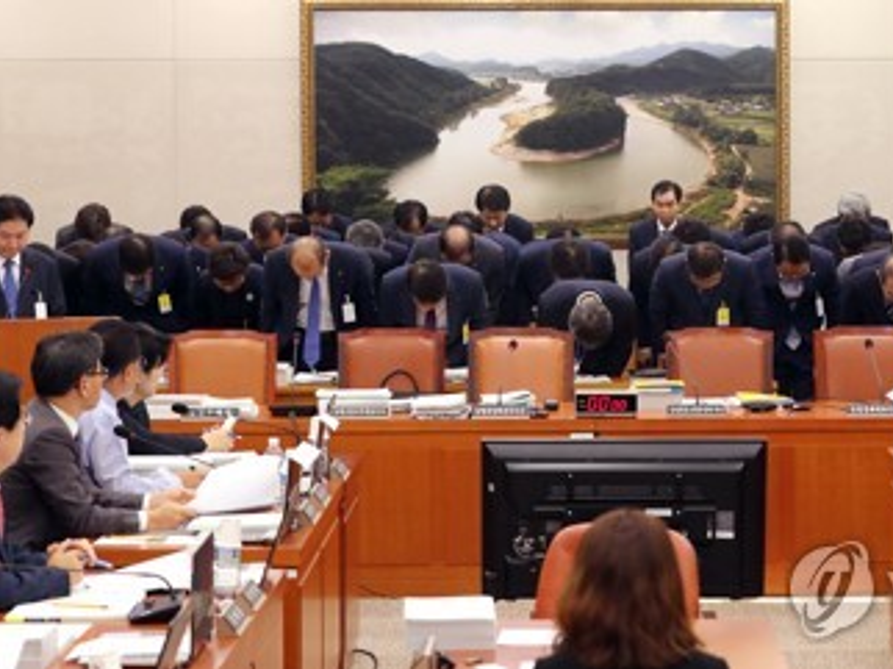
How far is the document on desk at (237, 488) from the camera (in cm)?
640.2
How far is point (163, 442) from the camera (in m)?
7.402
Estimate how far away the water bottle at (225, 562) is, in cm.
534.4
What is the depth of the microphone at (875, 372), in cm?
946.1
